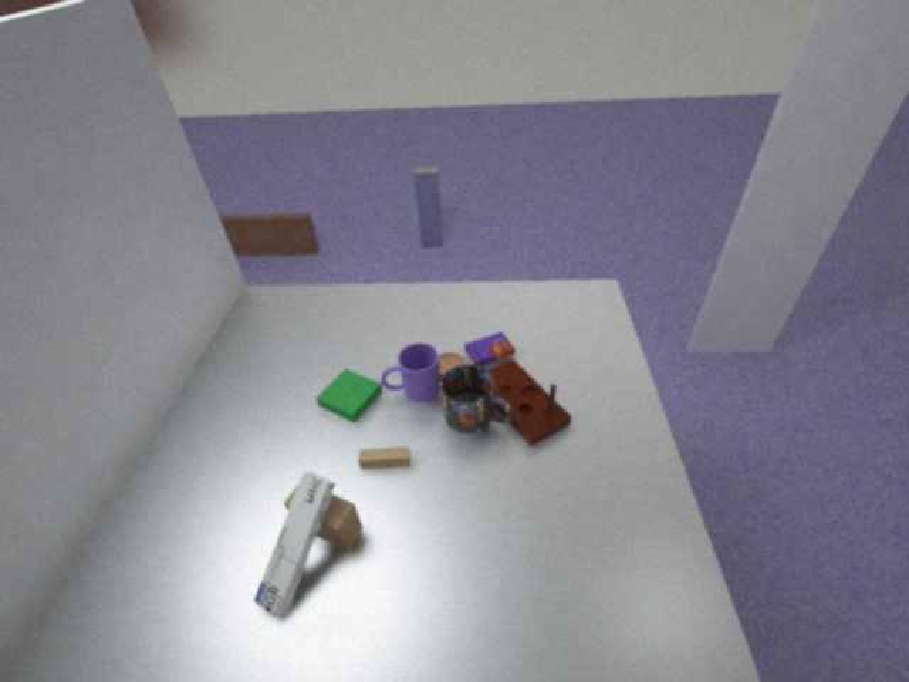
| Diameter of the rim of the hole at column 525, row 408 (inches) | 0.9 |
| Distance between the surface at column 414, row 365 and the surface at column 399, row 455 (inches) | 7.5 |
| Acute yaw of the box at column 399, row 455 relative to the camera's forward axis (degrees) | 89 |
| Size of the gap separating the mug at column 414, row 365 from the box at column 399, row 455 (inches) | 4.3 |
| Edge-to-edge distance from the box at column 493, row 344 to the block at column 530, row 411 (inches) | 1.0 |
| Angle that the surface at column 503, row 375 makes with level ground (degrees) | 0 |
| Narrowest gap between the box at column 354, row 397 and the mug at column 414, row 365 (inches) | 0.6 |
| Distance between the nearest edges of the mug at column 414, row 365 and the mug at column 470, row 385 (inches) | 1.0 |
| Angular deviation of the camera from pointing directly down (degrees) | 48 |
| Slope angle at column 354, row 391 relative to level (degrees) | 0 |
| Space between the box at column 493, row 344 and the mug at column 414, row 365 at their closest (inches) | 3.1 |
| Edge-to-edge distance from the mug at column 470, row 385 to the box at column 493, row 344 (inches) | 2.7 |
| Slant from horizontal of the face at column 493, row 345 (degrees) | 1 |
